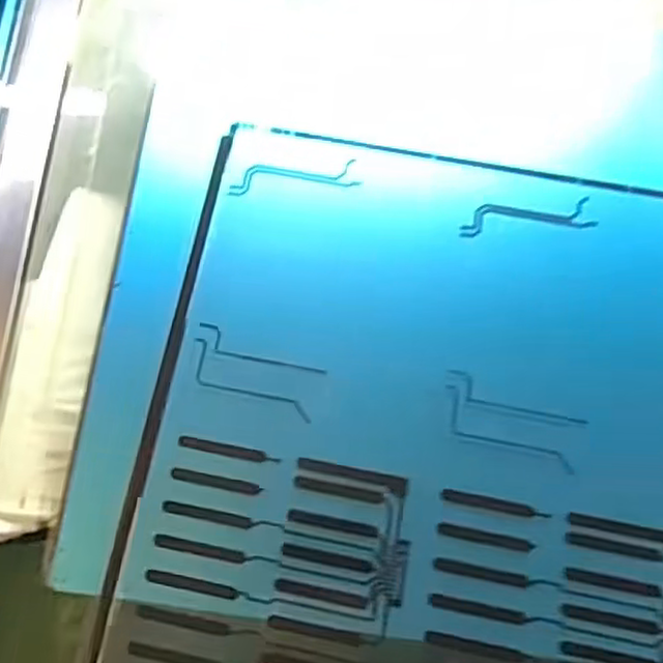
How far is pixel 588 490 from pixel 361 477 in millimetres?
135

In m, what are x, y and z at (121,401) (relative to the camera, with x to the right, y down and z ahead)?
(-0.131, 0.043, 0.437)

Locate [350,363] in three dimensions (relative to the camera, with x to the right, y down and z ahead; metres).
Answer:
(0.011, 0.019, 0.449)

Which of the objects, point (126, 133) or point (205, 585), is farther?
point (126, 133)

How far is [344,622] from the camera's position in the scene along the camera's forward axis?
0.410m

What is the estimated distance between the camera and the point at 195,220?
0.471 m

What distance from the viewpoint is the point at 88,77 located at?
1.652 ft

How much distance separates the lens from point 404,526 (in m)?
0.424

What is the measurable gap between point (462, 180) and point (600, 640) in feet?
0.953

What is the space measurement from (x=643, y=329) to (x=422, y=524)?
0.633ft

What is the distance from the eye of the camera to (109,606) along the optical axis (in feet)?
1.330

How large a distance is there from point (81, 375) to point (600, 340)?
13.13 inches

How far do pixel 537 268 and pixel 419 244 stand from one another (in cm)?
7.9

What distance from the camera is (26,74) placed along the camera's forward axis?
0.500m

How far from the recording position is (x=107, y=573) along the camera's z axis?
408mm

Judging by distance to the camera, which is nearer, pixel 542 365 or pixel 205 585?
pixel 205 585

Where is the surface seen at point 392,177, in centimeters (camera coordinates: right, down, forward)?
(4.2, -10.7, 48.7)

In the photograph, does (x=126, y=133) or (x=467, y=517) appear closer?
(x=467, y=517)

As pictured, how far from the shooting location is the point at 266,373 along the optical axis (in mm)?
448

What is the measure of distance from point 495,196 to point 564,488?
0.634 ft

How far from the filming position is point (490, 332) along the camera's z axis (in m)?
0.464
